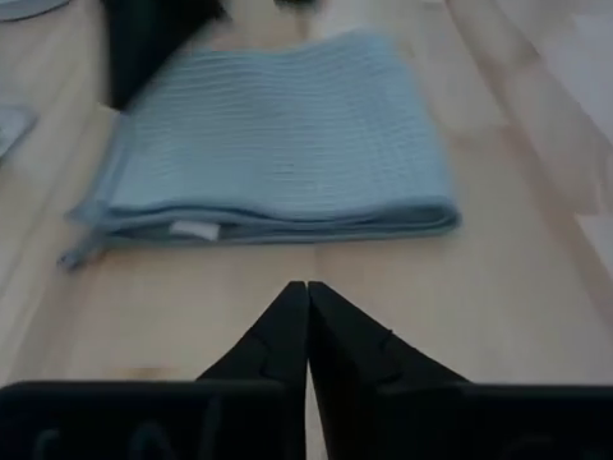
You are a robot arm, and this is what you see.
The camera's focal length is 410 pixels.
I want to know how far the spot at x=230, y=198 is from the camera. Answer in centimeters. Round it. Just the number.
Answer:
24
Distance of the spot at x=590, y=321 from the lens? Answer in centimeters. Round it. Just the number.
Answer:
19
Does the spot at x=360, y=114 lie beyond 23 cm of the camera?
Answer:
yes
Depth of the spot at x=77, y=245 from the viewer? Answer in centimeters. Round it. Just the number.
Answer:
22
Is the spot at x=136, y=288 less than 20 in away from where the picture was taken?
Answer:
yes
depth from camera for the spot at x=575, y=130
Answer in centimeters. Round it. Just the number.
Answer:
28
